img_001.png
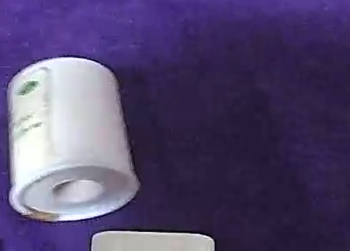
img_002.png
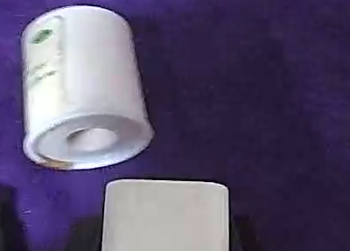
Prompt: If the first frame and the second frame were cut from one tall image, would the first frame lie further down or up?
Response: up

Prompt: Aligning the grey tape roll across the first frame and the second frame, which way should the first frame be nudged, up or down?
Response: up

